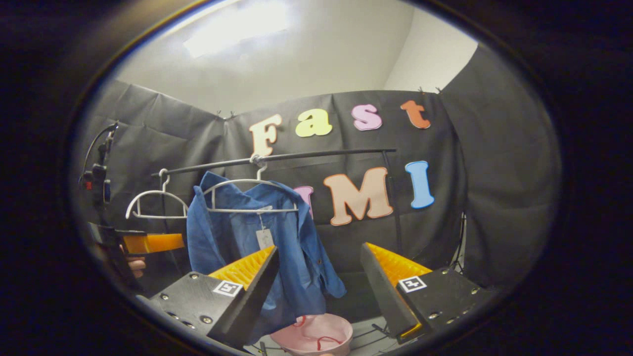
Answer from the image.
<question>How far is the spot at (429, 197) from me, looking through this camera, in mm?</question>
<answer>744 millimetres</answer>
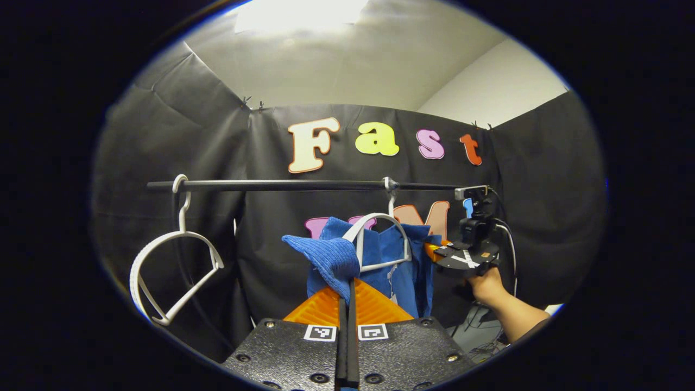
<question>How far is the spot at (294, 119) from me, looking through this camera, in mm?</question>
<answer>820 millimetres</answer>
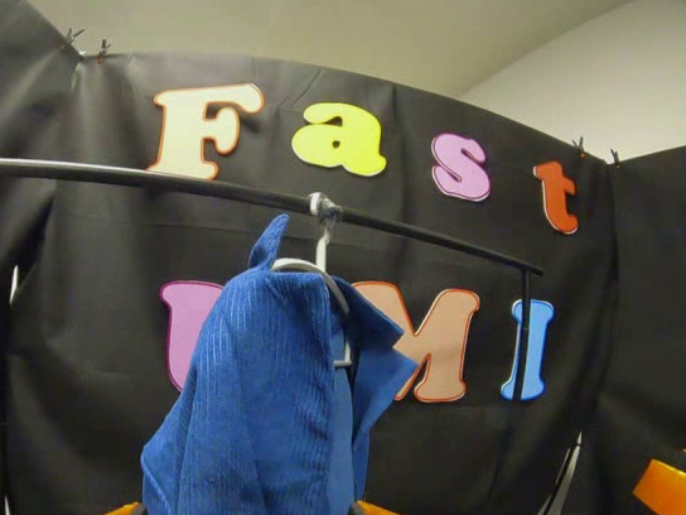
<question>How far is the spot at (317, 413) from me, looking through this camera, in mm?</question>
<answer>193 millimetres</answer>
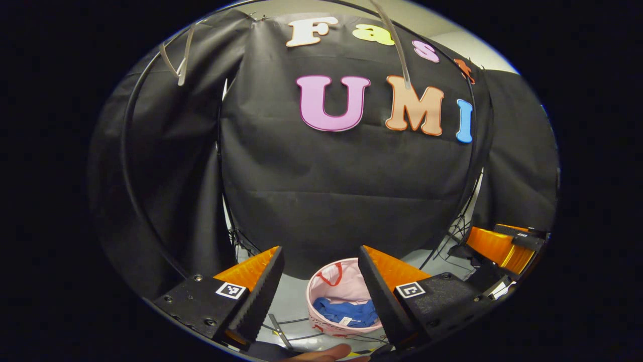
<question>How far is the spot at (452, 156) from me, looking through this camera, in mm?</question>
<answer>581 millimetres</answer>
